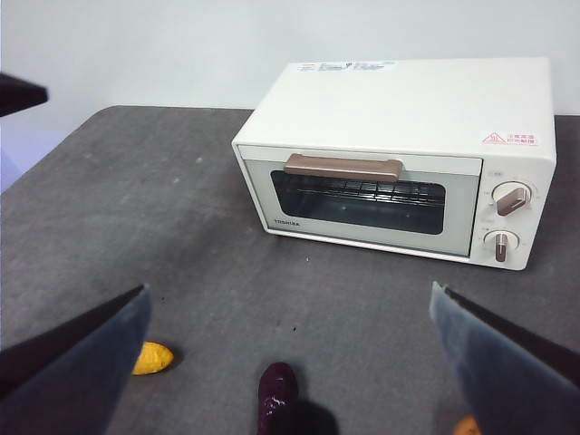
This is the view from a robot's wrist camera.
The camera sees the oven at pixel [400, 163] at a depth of 45 cm.
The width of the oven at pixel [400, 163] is 35 cm.
